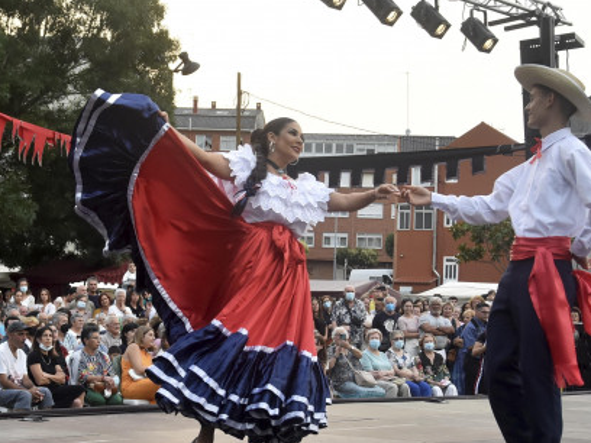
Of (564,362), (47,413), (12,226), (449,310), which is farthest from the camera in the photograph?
(12,226)

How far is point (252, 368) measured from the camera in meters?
5.58

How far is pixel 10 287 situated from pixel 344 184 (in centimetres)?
2295

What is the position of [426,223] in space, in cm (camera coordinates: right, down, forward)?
(712, 12, 6698)

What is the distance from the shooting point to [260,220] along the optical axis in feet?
19.6

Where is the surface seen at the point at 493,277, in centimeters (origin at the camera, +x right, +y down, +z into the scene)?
(976, 276, 6086)

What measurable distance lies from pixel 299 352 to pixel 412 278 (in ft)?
198

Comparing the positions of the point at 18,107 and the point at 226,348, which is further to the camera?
the point at 18,107

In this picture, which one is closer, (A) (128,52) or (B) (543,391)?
(B) (543,391)

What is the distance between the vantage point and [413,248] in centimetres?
6648

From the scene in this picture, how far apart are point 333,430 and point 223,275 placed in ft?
6.76

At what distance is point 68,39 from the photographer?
28178 millimetres

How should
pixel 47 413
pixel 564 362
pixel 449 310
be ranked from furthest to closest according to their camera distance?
1. pixel 449 310
2. pixel 47 413
3. pixel 564 362

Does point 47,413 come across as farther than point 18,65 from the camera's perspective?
No

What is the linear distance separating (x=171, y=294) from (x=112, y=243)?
415 mm

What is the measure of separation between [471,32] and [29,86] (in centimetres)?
1177

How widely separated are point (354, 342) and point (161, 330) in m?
6.10

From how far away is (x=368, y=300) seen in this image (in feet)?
89.9

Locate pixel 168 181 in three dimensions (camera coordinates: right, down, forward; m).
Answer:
(-0.63, -0.20, 6.13)

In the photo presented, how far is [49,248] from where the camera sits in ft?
95.1

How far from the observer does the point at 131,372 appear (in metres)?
9.74

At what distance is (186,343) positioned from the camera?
562 cm

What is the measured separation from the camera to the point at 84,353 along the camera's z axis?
413 inches
